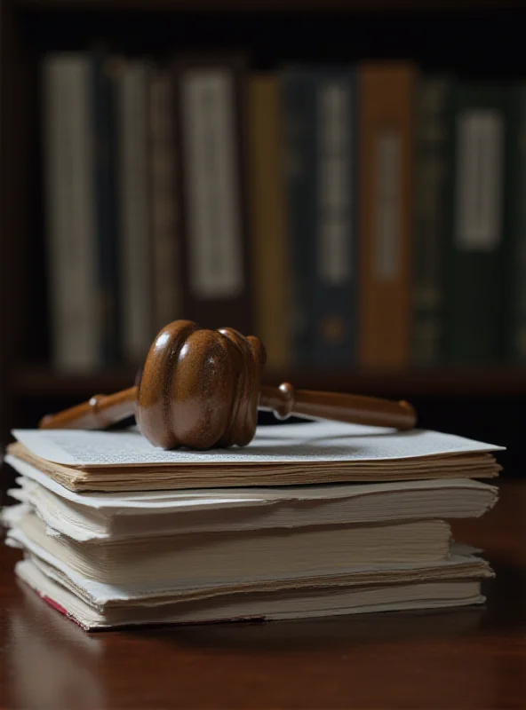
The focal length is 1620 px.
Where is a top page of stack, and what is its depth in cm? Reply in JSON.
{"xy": [253, 460], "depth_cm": 73.8}
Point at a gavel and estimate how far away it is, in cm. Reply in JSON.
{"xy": [215, 395], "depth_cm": 77.5}
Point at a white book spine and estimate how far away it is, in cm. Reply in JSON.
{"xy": [70, 211], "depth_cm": 147.4}
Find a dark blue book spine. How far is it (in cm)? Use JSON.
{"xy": [106, 203], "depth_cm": 147.4}
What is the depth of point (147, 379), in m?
0.786
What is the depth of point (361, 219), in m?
1.472
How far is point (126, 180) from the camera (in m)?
1.477
